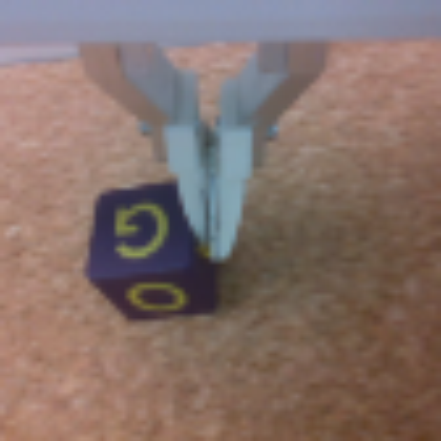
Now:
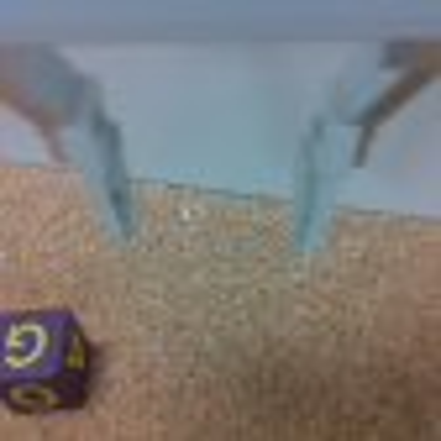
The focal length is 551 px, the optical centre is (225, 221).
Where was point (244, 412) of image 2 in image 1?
[270, 276]
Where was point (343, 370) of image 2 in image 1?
[378, 201]
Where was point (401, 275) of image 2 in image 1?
[419, 83]
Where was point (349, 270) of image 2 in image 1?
[355, 93]
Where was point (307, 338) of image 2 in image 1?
[325, 179]
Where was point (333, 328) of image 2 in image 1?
[353, 160]
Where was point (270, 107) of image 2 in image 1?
out of view
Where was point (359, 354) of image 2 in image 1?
[393, 180]
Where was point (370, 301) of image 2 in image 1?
[390, 121]
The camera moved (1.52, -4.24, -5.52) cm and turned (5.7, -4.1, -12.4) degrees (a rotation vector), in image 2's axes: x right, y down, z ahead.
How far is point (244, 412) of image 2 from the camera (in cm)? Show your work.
Same point in image 1: (270, 276)
Lens distortion: small
With the camera's turn undone = (270, 276) rotated by (-5.7, 4.1, 12.4) degrees = (292, 345)
Parallax in y = 345 − 412 = -67 px
Pixels from centre = 345 − 221 = 124 px
Depth = (focal length × move down − pixels from centre × move ahead) / parallax = (551 × (-4.24) − 124 × (-5.52)) / (-67) = (-2336.24 − (-684.48)) / (-67) = -1651.76 / (-67) = 24.7 cm
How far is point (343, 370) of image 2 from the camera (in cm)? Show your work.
Same point in image 1: (378, 201)
Lens distortion: small
With the camera's turn undone = (378, 201) rotated by (-5.7, 4.1, 12.4) degrees = (417, 294)
Parallax in y = 294 − 370 = -76 px
Pixels from centre = 294 − 221 = 73 px
Depth = (focal length × move down − pixels from centre × move ahead) / parallax = (551 × (-4.24) − 73 × (-5.52)) / (-76) = (-2336.24 − (-402.96)) / (-76) = -1933.28 / (-76) = 25.4 cm
